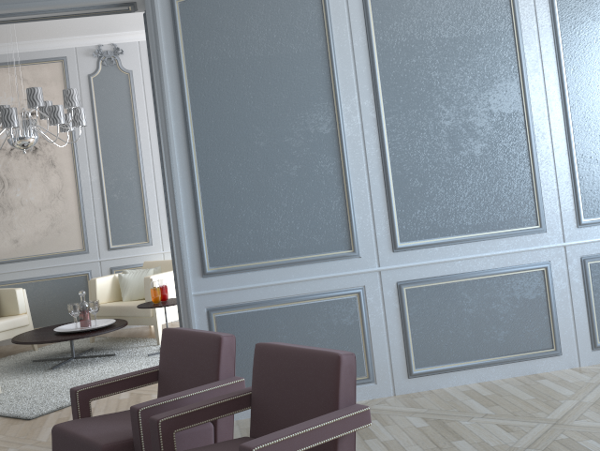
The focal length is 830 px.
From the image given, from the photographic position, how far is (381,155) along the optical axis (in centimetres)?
436

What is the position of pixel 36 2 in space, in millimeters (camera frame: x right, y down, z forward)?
(-1320, -1117, 4061)

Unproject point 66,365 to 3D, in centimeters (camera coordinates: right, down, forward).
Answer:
(-175, 104, 624)

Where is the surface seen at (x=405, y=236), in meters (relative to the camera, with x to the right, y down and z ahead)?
(0.55, 0.06, 4.39)

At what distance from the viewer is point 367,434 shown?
3814mm

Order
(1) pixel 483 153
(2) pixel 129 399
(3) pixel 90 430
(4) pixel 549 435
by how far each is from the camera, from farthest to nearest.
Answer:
(2) pixel 129 399
(1) pixel 483 153
(4) pixel 549 435
(3) pixel 90 430

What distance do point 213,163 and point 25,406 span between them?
2.04 m

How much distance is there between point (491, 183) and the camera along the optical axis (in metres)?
4.46

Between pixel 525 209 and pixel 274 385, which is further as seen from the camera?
pixel 525 209

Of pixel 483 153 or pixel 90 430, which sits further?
pixel 483 153

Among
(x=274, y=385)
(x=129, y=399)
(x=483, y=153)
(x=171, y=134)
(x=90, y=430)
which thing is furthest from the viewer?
(x=129, y=399)

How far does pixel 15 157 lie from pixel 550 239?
199 inches

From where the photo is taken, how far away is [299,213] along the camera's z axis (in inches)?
169

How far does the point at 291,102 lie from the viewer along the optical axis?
168 inches

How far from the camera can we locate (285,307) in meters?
4.30

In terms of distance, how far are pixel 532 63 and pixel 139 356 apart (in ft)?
11.6

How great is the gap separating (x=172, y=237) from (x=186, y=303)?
34 centimetres

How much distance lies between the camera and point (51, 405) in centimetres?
500

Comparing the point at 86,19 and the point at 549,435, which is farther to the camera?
the point at 86,19

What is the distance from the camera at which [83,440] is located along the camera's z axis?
9.64 ft

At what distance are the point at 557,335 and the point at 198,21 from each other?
2.52 m

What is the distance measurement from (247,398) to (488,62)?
2.44 metres

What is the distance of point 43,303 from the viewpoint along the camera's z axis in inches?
301
